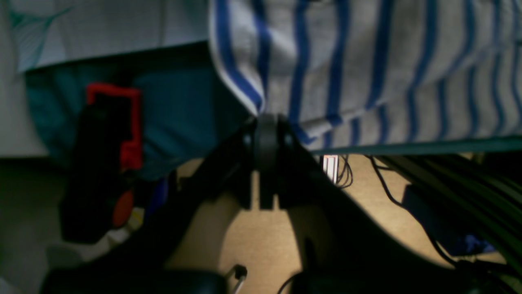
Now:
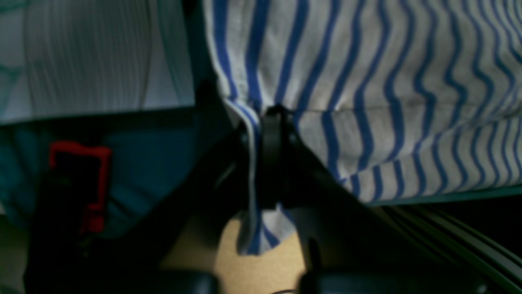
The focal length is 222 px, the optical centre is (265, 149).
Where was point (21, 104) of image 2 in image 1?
[55, 47]
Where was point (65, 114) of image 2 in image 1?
[95, 56]
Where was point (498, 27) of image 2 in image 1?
out of view
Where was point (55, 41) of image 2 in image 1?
out of view
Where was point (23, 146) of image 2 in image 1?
[65, 90]
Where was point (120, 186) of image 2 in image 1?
[150, 127]
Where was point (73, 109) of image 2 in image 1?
[101, 50]
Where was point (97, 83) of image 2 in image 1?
[119, 22]
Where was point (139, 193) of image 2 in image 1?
[168, 134]
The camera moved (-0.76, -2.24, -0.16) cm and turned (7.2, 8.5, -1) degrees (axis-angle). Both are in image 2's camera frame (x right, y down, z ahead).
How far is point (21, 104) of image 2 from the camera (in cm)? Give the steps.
Match in image 1: (55, 47)
Lens distortion: too large to triangulate
Depth ≈ 11.8 cm
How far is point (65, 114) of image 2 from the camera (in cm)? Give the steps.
Match in image 1: (95, 56)
Lens distortion: small
Without the rotation = (95, 56) rotated by (-7.2, -8.5, 1) degrees = (48, 74)
Shift in y = 74 - 114 = -40 px
Pixels from centre = 74 - 149 = -75 px
Depth = (focal length × move down - pixels from centre × move ahead) / shift = (222 × (-2.24) - (-75) × (-0.16)) / (-40) = (-497.28 - 12) / (-40) = -509.28 / (-40) = 12.7 cm
